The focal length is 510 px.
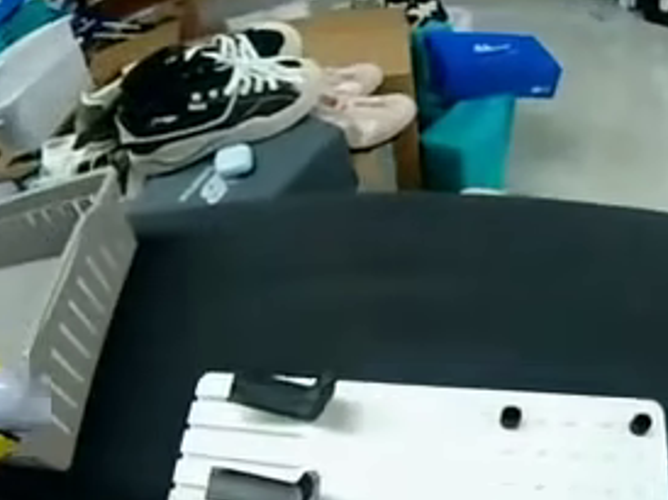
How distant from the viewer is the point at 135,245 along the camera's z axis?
445 mm

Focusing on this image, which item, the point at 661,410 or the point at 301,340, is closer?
the point at 661,410

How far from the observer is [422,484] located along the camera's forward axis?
0.839 ft

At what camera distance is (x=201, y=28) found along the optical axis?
2.419 m

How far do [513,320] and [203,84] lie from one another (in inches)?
21.61

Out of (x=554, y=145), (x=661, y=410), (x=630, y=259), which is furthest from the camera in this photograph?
(x=554, y=145)

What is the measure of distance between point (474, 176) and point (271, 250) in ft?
3.078

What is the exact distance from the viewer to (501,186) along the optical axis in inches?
55.67

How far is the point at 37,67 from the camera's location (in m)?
1.436

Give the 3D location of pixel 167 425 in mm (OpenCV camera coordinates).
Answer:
(-115, 113, 320)

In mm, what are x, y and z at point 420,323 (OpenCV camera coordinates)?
(57, 48, 336)

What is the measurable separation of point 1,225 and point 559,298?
508mm

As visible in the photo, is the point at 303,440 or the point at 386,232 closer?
the point at 303,440

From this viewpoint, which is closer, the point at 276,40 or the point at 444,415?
the point at 444,415

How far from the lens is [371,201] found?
42.5 cm

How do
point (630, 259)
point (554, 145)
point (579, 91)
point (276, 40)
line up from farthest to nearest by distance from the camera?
point (579, 91) → point (554, 145) → point (276, 40) → point (630, 259)

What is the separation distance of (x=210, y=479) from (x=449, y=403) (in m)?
0.144

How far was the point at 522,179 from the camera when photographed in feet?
5.016

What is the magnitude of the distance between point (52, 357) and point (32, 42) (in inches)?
62.06

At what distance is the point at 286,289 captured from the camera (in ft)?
1.239

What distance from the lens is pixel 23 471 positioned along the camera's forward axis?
31.7 cm

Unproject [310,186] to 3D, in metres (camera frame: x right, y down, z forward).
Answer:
(-0.032, -0.088, 0.704)

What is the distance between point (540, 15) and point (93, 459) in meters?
2.770
